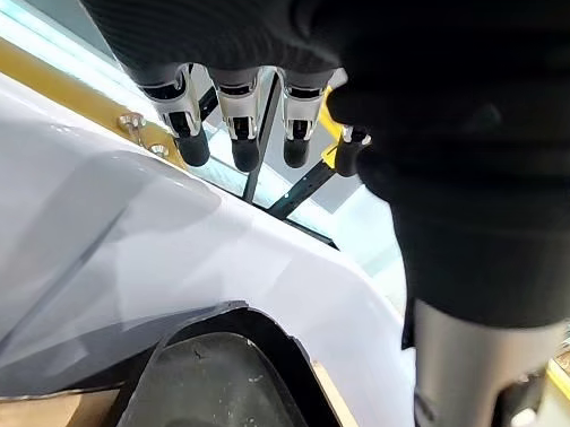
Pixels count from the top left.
measured depth of the point at <80, 193> (centimeters) ... 15
depth at the point at <42, 280> (centimeters) ... 16
depth reading for the point at <429, 392> (centimeters) ... 7
the point at <22, 316> camera distance (centimeters) ... 16
depth at the point at <39, 235> (centimeters) ... 15
point-to-point distance the point at <42, 280>–the point at <150, 11> (centimeters) ... 14
